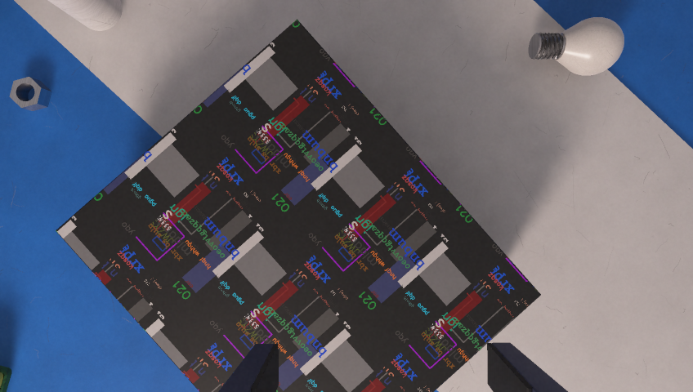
What translation, sideways and vertical only, points the jaws at the spot at pixel <159, 295> (m)? Roughly is fine. left by 0.12 m, up by 0.01 m
Fingertips to the box at <297, 238>, what's the distance (m)? Roughly is fine. approximately 0.09 m
Measure the sideways offset of the nut from the jaws. Measure in m. Roughly is fine. left by 0.24 m
The spot at pixel <582, 149> closer than 0.5 m to the fingertips? (Y/N) Y
Measured only along the gripper's pointing direction, how far away from the fingertips is the bulb (m)? Roughly is fine. approximately 0.11 m
